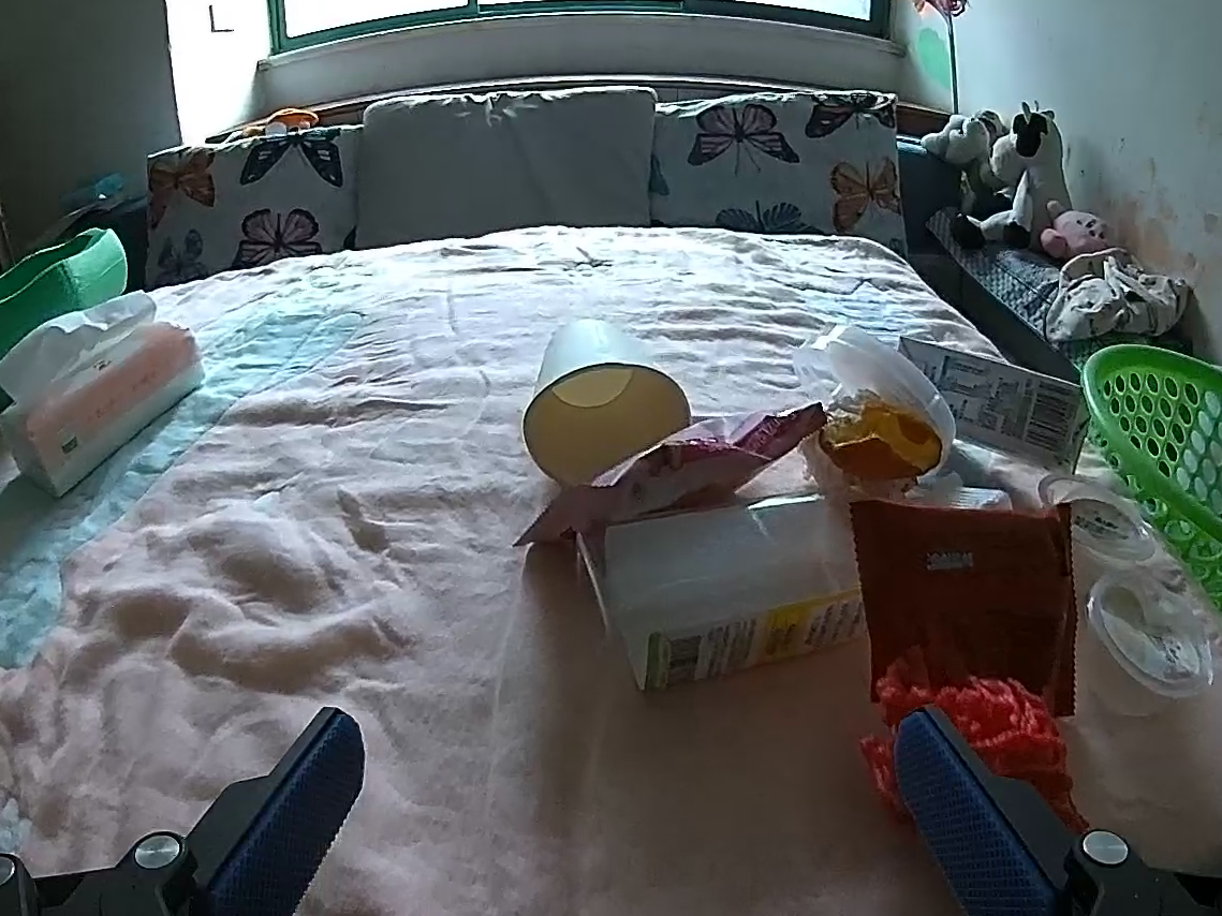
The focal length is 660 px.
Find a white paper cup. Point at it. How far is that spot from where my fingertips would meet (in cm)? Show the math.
Where the fingertips would meet: at (621, 700), depth ≈ 13.1 cm
White paper cup: at (604, 404), depth ≈ 29.2 cm
Forward = object depth − fingertip depth = 29.2 − 13.1 = 16.1 cm
Right of the fingertips ≈ -0.8 cm
Down from the fingertips ≈ -9.0 cm
Distance = √(forward² + right² + down²) = √(16.1² + (-0.8)² + (-9.0)²) = 18.5 cm
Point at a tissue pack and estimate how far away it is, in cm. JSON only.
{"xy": [86, 380], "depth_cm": 33.4}
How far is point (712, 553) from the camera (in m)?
0.23
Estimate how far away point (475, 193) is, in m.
1.12
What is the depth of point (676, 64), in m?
1.63
